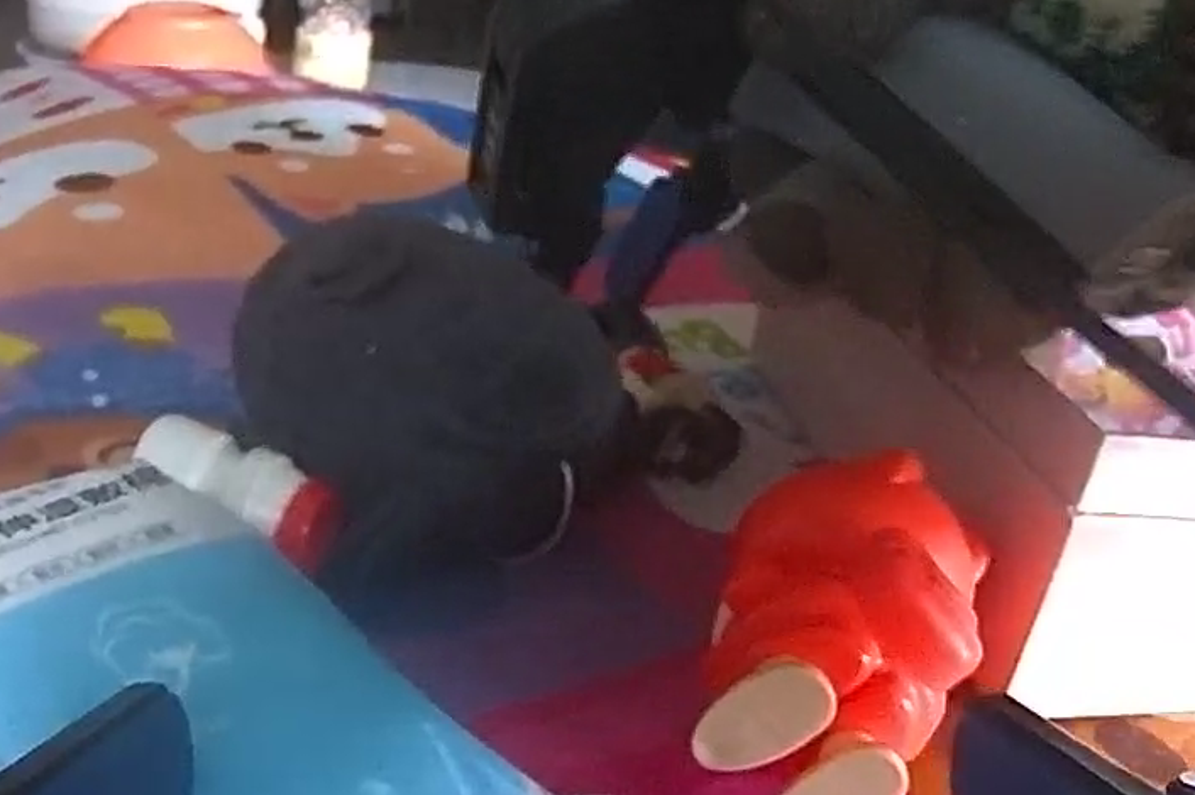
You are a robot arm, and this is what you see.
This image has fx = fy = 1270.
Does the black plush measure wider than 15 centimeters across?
No.
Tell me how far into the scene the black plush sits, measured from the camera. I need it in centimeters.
Somewhere near 25.5 centimeters.
